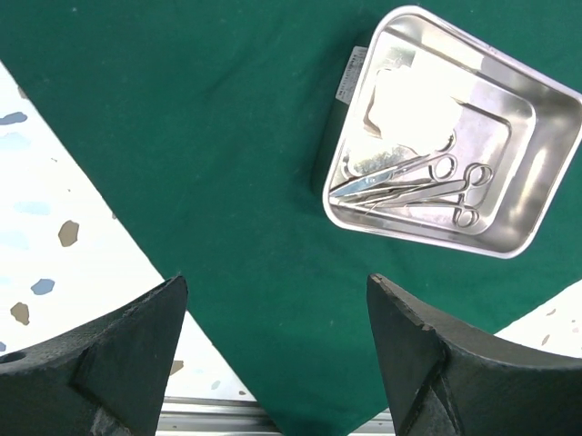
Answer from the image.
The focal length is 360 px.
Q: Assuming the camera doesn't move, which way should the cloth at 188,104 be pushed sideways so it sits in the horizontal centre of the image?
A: right
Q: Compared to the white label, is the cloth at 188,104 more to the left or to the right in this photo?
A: left
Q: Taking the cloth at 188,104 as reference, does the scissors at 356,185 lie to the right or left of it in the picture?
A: right
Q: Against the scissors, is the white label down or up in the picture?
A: up
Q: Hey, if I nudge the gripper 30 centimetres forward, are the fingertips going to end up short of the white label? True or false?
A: false
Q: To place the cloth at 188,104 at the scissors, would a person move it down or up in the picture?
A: down
